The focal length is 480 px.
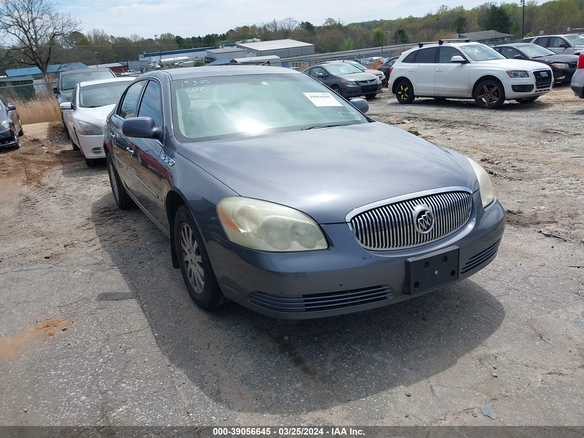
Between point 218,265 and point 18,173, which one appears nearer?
point 218,265

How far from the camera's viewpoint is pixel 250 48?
70.1 metres

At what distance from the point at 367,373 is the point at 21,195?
22.2 feet

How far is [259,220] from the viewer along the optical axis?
2.54m

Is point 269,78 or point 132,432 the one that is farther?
point 269,78

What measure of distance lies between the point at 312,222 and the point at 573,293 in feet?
6.80

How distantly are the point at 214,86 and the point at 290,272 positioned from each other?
214cm

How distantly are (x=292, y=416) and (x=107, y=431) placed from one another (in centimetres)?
89

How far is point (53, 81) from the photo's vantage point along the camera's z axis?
22.9m

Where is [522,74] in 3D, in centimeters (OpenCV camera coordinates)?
(557, -350, 1163)

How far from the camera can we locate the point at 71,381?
271 centimetres

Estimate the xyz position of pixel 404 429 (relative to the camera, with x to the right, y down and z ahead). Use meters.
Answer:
(0.51, 0.96, 2.20)

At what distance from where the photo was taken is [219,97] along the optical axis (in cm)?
385

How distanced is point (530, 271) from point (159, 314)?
280cm

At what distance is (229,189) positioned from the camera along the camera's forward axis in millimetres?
2766

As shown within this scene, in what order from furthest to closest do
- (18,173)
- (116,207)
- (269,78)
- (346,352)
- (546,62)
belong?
(546,62) > (18,173) > (116,207) > (269,78) > (346,352)

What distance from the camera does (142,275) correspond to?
13.4 ft

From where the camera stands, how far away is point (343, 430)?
2.21 metres

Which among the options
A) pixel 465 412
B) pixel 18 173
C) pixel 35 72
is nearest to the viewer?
pixel 465 412

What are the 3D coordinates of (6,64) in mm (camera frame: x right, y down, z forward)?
(-29800, -16185, 50188)

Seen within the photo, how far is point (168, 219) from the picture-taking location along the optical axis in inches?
142

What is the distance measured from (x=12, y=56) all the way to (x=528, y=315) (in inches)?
1879

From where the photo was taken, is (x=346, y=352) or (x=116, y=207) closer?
(x=346, y=352)
